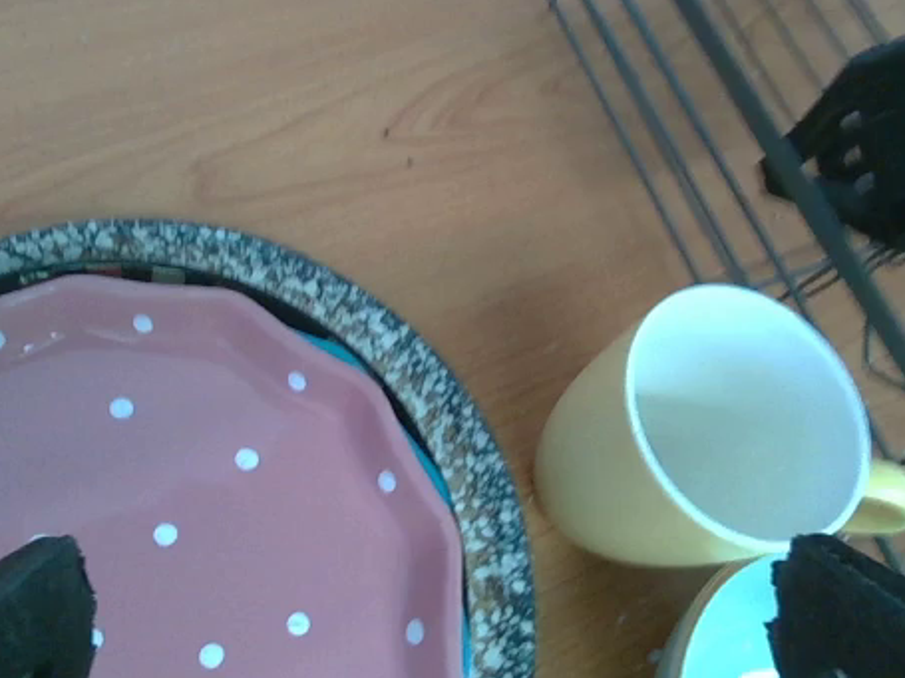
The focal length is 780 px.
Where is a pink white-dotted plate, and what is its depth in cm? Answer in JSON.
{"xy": [245, 496], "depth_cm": 23.2}
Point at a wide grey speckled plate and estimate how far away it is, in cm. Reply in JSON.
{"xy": [293, 287], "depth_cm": 30.1}
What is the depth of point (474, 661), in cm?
26.6
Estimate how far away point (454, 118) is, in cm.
38.0
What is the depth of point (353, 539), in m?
0.234
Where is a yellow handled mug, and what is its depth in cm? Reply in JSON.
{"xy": [709, 442], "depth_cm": 29.9}
